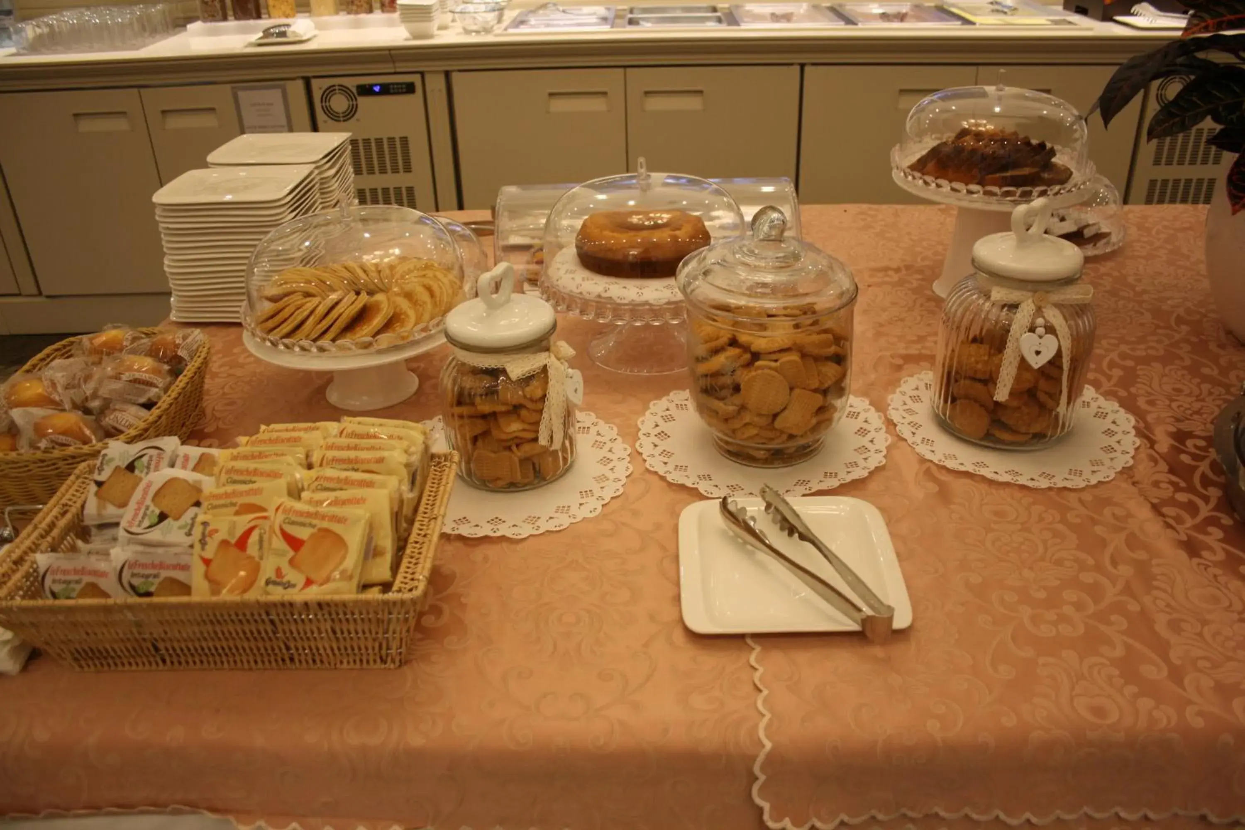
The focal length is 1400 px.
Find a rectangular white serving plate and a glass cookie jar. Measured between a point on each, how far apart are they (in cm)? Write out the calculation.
Rectangular white serving plate: at (766, 582), depth ≈ 143.3 cm
Glass cookie jar: at (767, 344), depth ≈ 152.6 cm
Gap in the image plane ≈ 25.0 cm
Depth gap = 152.6 - 143.3 = 9.3 cm
Distance = √(gap in the image plane² + depth gap²) = √(25.0² + 9.3²) = 26.7 cm
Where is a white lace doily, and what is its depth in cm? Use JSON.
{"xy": [725, 477], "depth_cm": 160.2}
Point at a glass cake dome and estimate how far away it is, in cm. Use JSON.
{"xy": [357, 280], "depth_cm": 176.2}
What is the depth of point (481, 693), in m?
1.328
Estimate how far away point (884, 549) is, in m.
1.468
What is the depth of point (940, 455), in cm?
162.8
